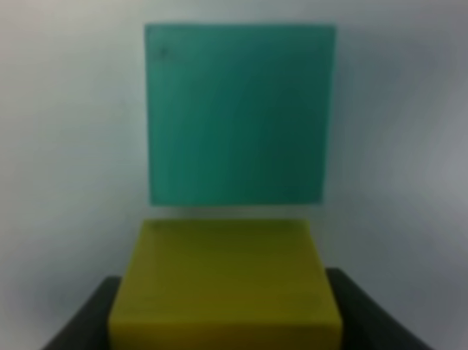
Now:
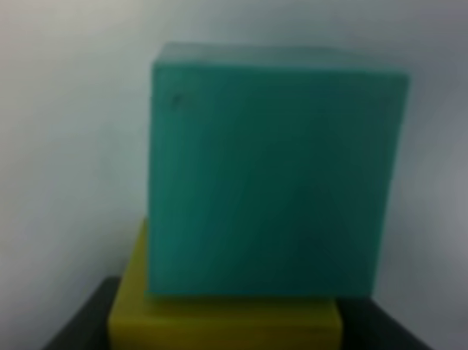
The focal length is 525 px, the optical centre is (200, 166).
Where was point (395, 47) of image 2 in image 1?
[343, 18]
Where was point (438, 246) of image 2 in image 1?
[398, 184]
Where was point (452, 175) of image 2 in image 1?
[403, 122]
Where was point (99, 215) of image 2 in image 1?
[111, 179]
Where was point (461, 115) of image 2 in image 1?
[405, 70]
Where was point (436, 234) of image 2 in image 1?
[395, 174]
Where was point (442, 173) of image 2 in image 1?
[394, 121]
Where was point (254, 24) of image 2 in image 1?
[225, 9]
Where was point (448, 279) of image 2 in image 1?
[410, 212]
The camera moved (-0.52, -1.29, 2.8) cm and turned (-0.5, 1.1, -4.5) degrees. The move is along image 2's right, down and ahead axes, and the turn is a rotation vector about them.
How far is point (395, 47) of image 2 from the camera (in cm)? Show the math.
Match in image 1: (343, 18)
Lens distortion: small
Without the rotation = (343, 18) rotated by (0.5, -1.1, 4.5) degrees = (344, 25)
Shift in x = 344 - 395 = -51 px
Pixels from centre = 344 - 200 = 144 px
Depth = (focal length * move right - pixels from centre * move ahead) / shift = (525 * (-0.52) - 144 * 2.8) / (-51) = (-273 - 403.2) / (-51) = -676.2 / (-51) = 13.3 cm
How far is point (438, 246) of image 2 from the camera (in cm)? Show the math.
Match in image 1: (398, 184)
Lens distortion: small
Without the rotation = (398, 184) rotated by (0.5, -1.1, 4.5) degrees = (385, 194)
Shift in x = 385 - 438 = -53 px
Pixels from centre = 385 - 200 = 185 px
Depth = (focal length * move right - pixels from centre * move ahead) / shift = (525 * (-0.52) - 185 * 2.8) / (-53) = (-273 - 518) / (-53) = -791 / (-53) = 14.9 cm
